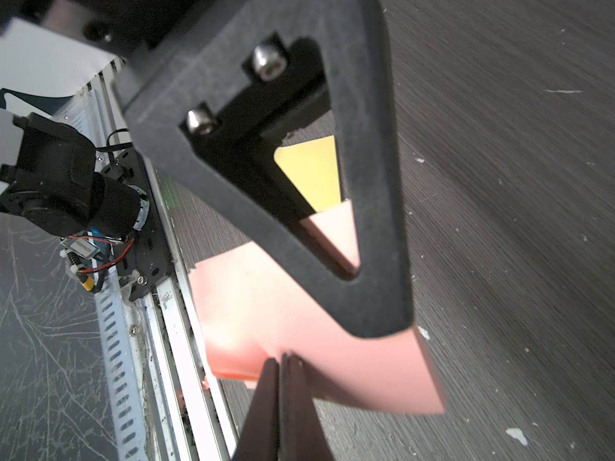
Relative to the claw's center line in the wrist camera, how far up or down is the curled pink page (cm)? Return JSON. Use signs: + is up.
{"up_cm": 2.1}
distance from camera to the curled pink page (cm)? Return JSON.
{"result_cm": 8.6}
